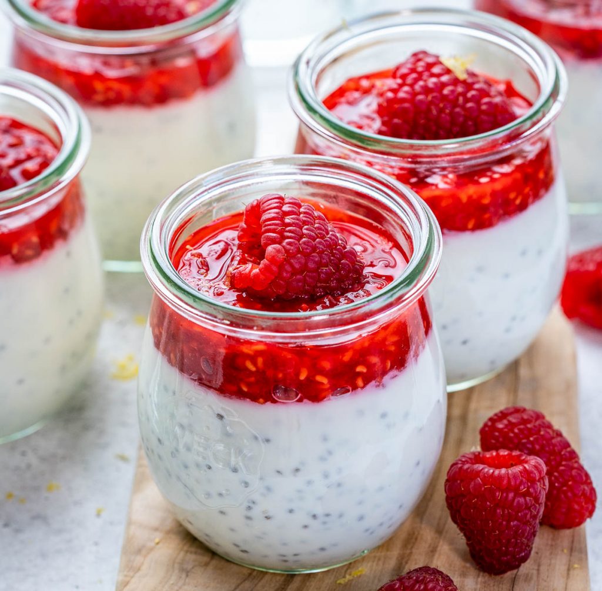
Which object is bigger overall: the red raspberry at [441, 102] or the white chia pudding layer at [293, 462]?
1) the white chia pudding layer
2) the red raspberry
1
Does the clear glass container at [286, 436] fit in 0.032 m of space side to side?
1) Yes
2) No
2
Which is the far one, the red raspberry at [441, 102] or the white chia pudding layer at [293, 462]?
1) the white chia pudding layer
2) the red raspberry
2
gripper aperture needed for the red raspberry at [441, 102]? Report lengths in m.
0.020 m.
